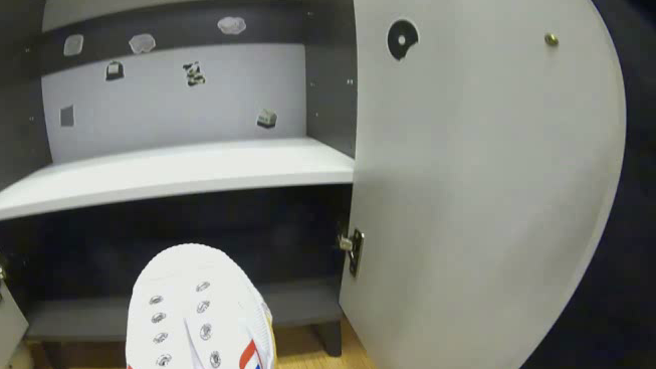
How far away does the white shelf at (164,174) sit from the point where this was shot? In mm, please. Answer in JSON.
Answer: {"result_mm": 323}
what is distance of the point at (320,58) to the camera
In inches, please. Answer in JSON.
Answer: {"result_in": 19.2}
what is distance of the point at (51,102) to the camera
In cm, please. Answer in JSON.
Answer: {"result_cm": 40.7}
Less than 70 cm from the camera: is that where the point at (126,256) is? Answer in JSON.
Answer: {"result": true}
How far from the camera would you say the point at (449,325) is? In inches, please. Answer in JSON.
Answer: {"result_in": 8.2}
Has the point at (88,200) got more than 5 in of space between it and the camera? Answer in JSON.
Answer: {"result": true}
